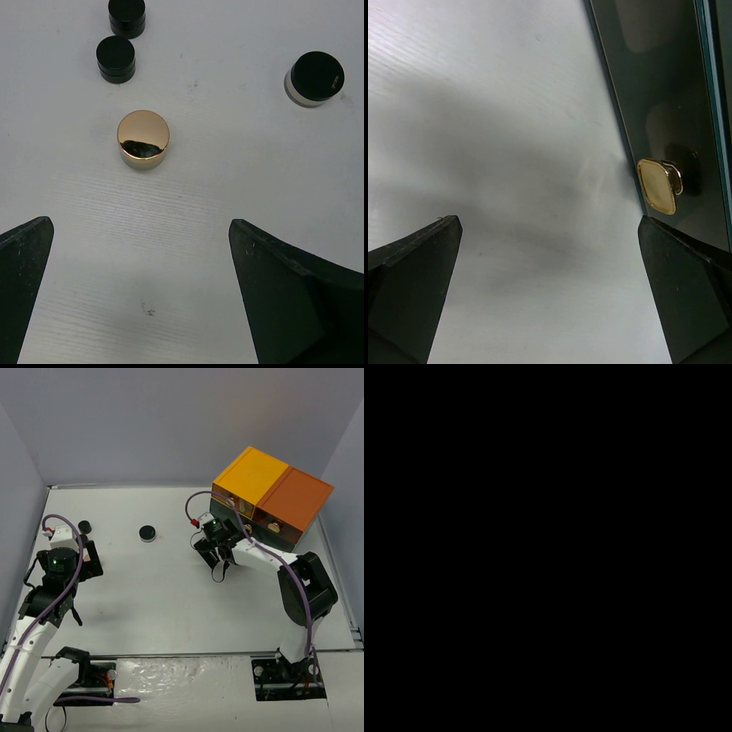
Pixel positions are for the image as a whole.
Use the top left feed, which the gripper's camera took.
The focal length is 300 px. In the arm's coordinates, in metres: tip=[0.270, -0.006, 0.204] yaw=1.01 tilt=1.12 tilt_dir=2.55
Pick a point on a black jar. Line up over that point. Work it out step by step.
Black jar: at (116, 59)
Spot straight below the gripper: (137, 245)
Error right in the image ≈ -0.028 m
Error up in the image ≈ 0.207 m
Image right, in the arm's axes = (cos(yaw), sin(yaw)) = (cos(1.01), sin(1.01)) = (0.532, 0.847)
Image up, in the arm's axes = (-sin(yaw), cos(yaw)) = (-0.847, 0.532)
Move = error right × image right + error up × image up = -0.028 × (0.532, 0.847) + 0.207 × (-0.847, 0.532) = (-0.190, 0.086) m
Goal = tip + move = (0.270, -0.006) + (-0.190, 0.086) = (0.080, 0.080) m
Distance to move = √((-0.190)² + 0.086²) = 0.209 m
Already lined up (within 0.02 m)? 0.209 ≥ 0.02, so no
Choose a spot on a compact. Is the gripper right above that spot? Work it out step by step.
Compact: at (143, 139)
Spot straight below the gripper: (137, 245)
Error right in the image ≈ 0.004 m
Error up in the image ≈ 0.104 m
Image right, in the arm's axes = (cos(yaw), sin(yaw)) = (cos(1.01), sin(1.01)) = (0.532, 0.847)
Image up, in the arm's axes = (-sin(yaw), cos(yaw)) = (-0.847, 0.532)
Move = error right × image right + error up × image up = 0.004 × (0.532, 0.847) + 0.104 × (-0.847, 0.532) = (-0.086, 0.059) m
Goal = tip + move = (0.270, -0.006) + (-0.086, 0.059) = (0.184, 0.053) m
Distance to move = √((-0.086)² + 0.059²) = 0.104 m
Lined up (within 0.02 m)? 0.104 ≥ 0.02, so no
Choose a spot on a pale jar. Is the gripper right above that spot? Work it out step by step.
Pale jar: at (314, 77)
Spot straight below the gripper: (137, 245)
Error right in the image ≈ 0.206 m
Error up in the image ≈ 0.193 m
Image right, in the arm's axes = (cos(yaw), sin(yaw)) = (cos(1.01), sin(1.01)) = (0.532, 0.847)
Image up, in the arm's axes = (-sin(yaw), cos(yaw)) = (-0.847, 0.532)
Move = error right × image right + error up × image up = 0.206 × (0.532, 0.847) + 0.193 × (-0.847, 0.532) = (-0.054, 0.277) m
Goal = tip + move = (0.270, -0.006) + (-0.054, 0.277) = (0.216, 0.271) m
Distance to move = √((-0.054)² + 0.277²) = 0.282 m
Lined up (within 0.02 m)? 0.282 ≥ 0.02, so no
